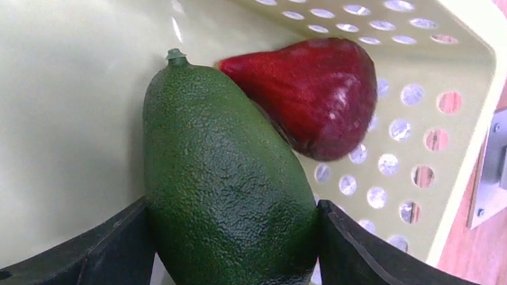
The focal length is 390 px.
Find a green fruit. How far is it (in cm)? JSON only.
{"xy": [232, 221], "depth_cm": 11.6}
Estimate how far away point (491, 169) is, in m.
0.318
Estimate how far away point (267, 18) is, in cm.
16.1
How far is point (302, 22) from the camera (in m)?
0.156
